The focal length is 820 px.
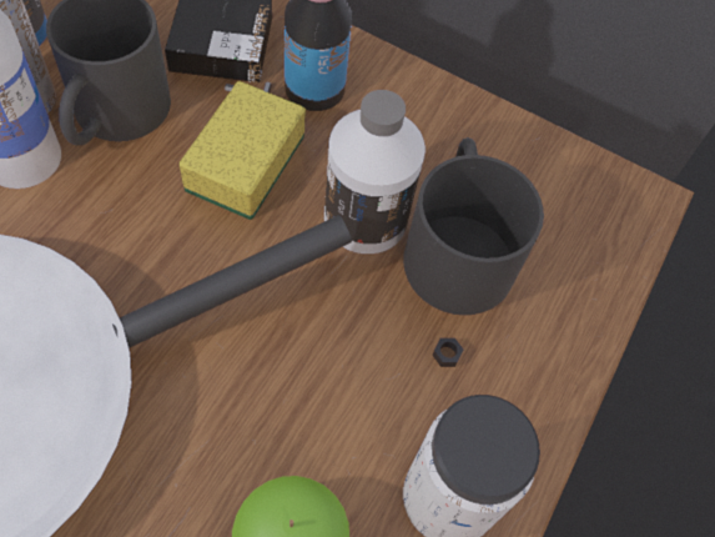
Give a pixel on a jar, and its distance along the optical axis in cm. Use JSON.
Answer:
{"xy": [471, 468], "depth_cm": 44.5}

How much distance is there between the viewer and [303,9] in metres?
0.624

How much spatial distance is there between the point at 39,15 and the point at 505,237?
0.444 m

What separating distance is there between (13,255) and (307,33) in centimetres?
27.3

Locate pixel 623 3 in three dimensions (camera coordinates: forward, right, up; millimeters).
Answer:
(843, 279, 278)

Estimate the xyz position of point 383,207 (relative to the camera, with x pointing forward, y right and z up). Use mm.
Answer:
(590, 19, 44)

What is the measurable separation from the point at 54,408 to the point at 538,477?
0.337 metres

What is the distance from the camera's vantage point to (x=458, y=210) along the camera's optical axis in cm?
65.8

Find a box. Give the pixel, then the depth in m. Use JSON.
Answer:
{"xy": [220, 34], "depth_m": 0.708}

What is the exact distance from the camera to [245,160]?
634mm

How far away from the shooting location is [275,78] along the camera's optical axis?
0.726 metres

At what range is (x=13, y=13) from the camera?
1.931ft

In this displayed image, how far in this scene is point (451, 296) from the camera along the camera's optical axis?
1.985 ft

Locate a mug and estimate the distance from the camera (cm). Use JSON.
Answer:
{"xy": [112, 86], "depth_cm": 62.2}

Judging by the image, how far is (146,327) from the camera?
557mm

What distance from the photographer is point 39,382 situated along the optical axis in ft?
1.886
